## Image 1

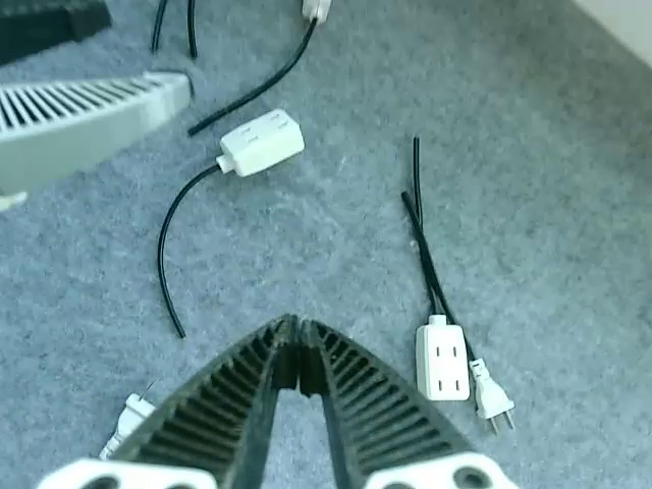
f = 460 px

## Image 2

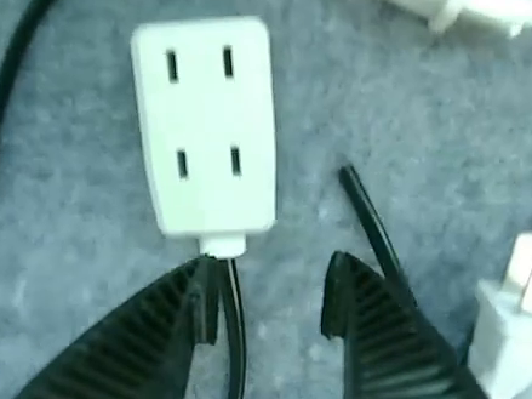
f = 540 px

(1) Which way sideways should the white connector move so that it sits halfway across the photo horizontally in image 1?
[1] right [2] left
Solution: 1
